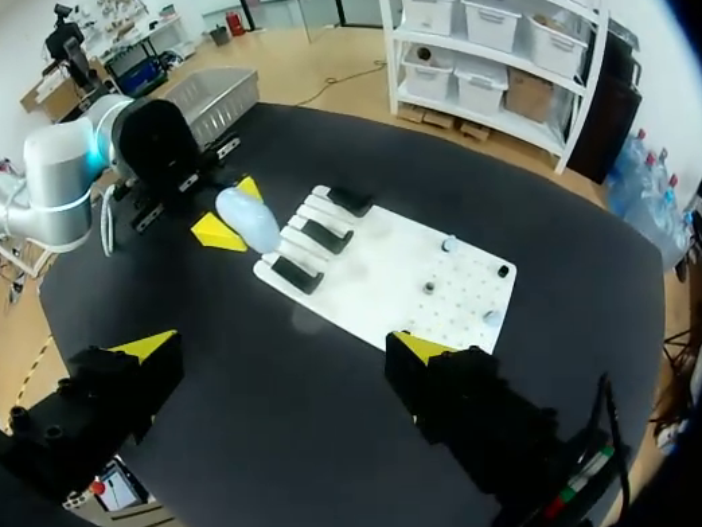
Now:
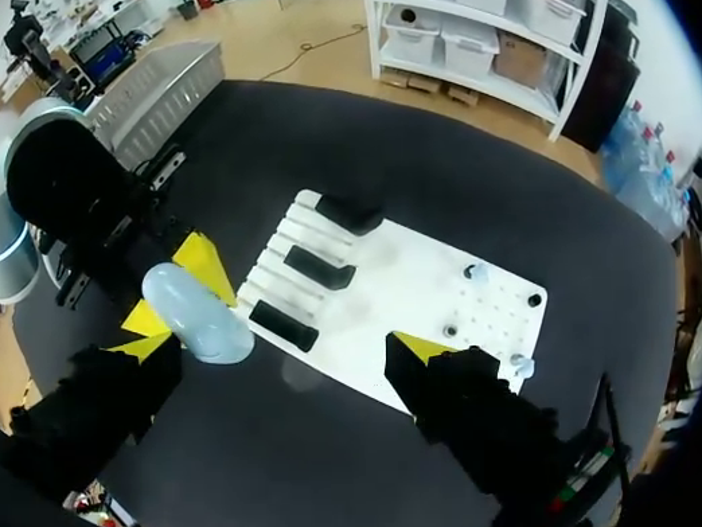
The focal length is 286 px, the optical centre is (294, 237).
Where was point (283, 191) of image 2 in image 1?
[303, 184]
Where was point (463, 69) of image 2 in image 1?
[475, 105]
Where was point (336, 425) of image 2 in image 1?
[333, 364]
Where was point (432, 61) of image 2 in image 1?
[446, 97]
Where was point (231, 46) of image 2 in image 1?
[263, 74]
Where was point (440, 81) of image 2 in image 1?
[453, 117]
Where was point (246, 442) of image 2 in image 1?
[254, 380]
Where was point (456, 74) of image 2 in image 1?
[468, 110]
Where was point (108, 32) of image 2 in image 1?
[143, 50]
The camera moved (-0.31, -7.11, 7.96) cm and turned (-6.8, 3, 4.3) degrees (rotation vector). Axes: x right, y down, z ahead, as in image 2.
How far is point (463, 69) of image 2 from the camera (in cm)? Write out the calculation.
Match in image 1: (475, 105)
Lens distortion: too large to triangulate
Depth ≈ 110.6 cm
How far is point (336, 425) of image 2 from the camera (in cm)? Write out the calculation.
Match in image 1: (333, 364)
Lens distortion: too large to triangulate
Depth ≈ 21.1 cm
